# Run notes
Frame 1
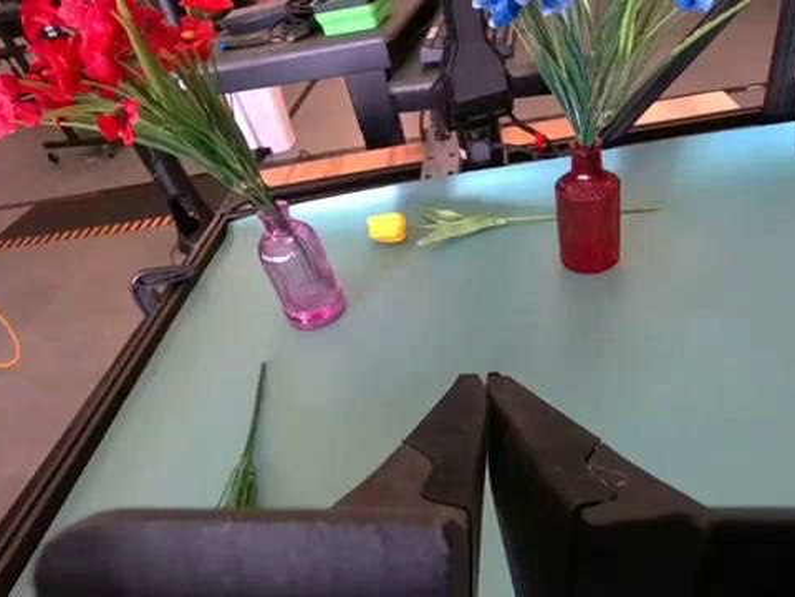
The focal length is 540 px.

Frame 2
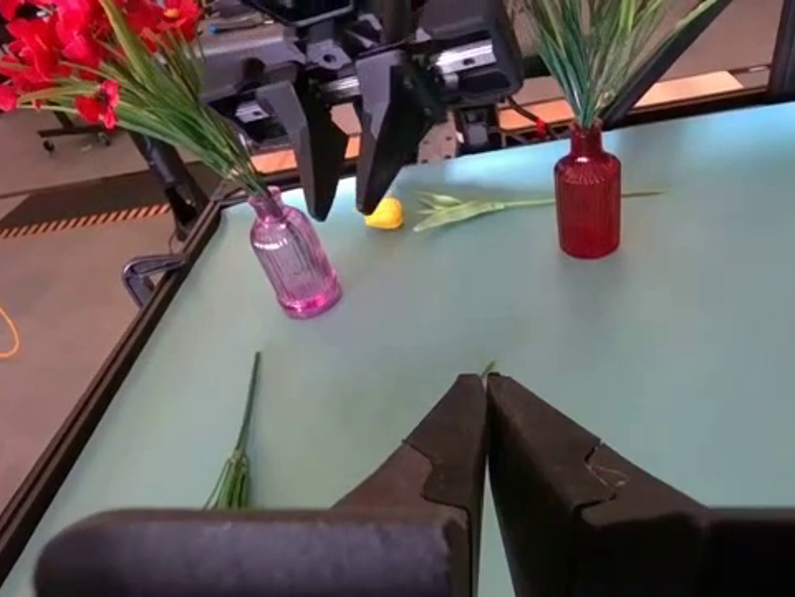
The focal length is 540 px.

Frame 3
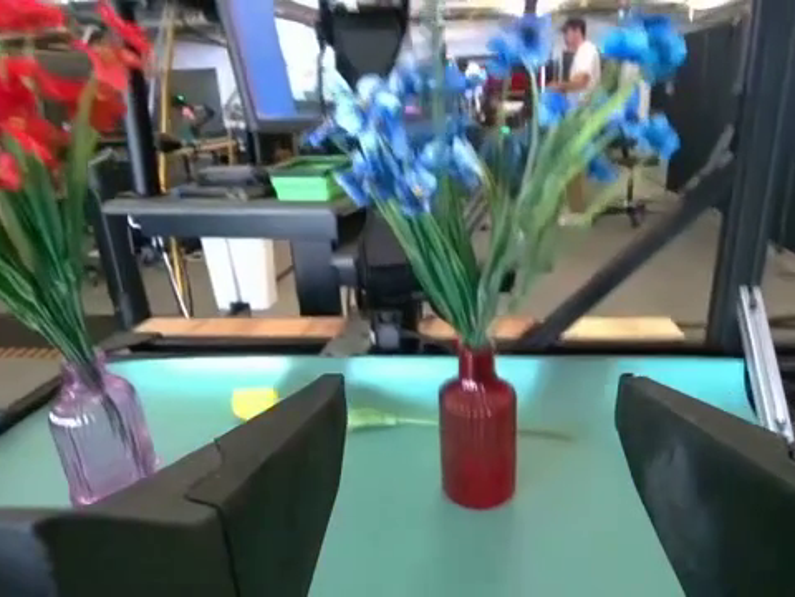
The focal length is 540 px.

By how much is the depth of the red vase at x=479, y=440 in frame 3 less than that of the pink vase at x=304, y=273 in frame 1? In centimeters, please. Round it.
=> 12 cm
